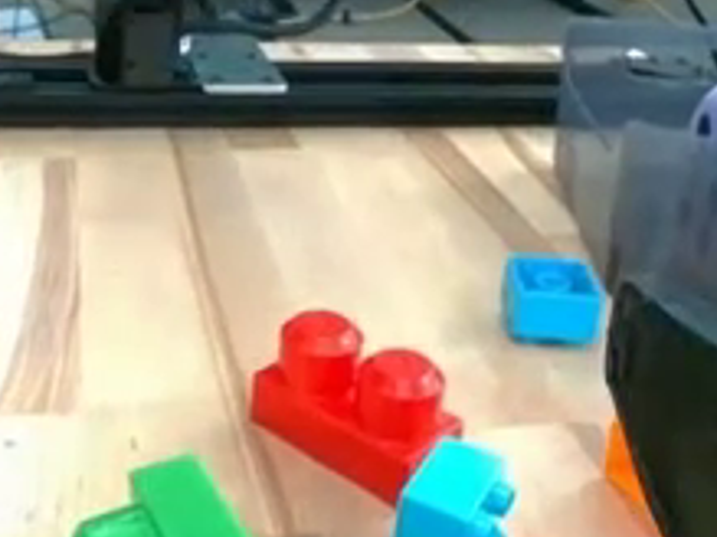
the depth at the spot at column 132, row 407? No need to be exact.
37 centimeters
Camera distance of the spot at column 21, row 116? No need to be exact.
59 centimeters
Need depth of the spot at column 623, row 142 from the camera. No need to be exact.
48 centimeters
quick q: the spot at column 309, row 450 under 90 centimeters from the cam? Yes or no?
Yes
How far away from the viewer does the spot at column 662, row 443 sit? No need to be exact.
10 centimeters
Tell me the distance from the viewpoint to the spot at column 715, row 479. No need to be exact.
10 centimeters
